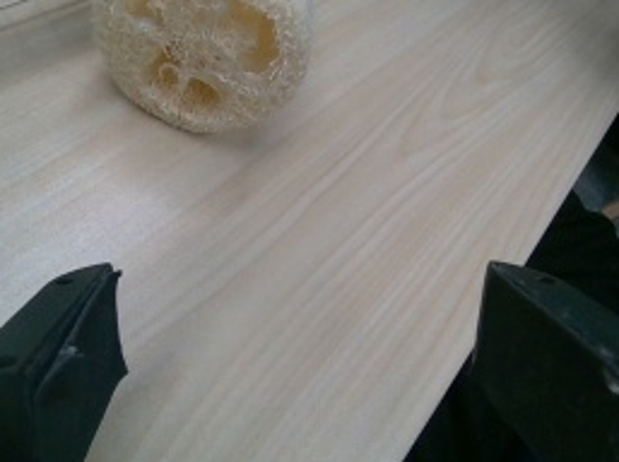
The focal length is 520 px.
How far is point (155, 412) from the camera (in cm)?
14.6
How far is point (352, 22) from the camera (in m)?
0.250
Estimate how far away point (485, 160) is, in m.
0.246
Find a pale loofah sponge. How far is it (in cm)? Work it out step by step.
Position in the image: (203, 34)
Edge pixels: (104, 52), (307, 52)
Span in pixels = 307 − 104 = 203 px
Real span ≈ 6.4 cm
Depth = focal length × real span ÷ span in pixels = 520 × 6.4 ÷ 203 = 16.4 cm
